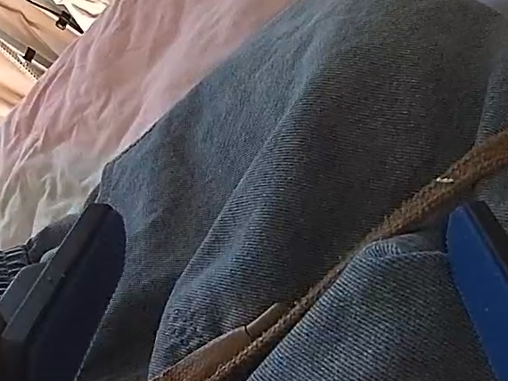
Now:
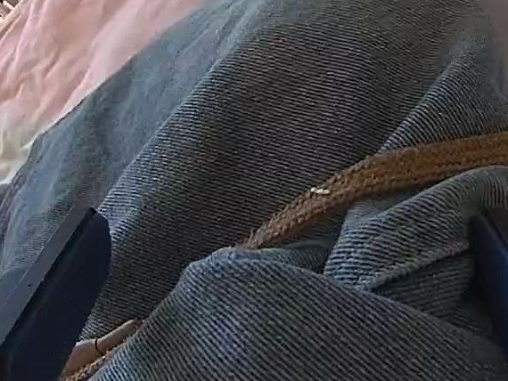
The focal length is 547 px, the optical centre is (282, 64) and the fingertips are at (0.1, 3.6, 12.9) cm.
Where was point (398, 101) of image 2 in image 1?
[459, 101]
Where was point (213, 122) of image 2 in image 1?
[312, 128]
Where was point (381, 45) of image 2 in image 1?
[437, 56]
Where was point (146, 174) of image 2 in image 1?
[261, 179]
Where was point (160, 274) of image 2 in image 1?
[291, 263]
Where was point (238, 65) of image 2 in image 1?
[325, 80]
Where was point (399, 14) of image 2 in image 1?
[448, 32]
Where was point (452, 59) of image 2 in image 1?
[497, 63]
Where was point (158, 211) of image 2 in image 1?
[278, 210]
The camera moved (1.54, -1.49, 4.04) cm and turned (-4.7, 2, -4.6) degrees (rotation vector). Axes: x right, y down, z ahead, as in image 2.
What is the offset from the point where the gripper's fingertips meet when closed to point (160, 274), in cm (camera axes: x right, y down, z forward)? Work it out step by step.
Match in image 1: (291, 263)
Lens distortion: too large to triangulate
Depth ≈ 14.1 cm
Right of the camera ≈ -3.4 cm
Down from the camera ≈ 5.8 cm
Offset = (right, down, depth) − fingertips = (-3.4, 5.8, 14.1) − (0.1, 3.6, 12.9) = (-3.5, 2.2, 1.2) cm
Between the fingers? no
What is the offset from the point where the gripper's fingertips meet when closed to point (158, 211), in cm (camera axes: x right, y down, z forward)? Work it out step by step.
Match in image 1: (278, 210)
Lens distortion: too large to triangulate
Depth ≈ 14.4 cm
Right of the camera ≈ -3.4 cm
Down from the camera ≈ 4.1 cm
Offset = (right, down, depth) − fingertips = (-3.4, 4.1, 14.4) − (0.1, 3.6, 12.9) = (-3.5, 0.5, 1.5) cm
Between the fingers? maybe
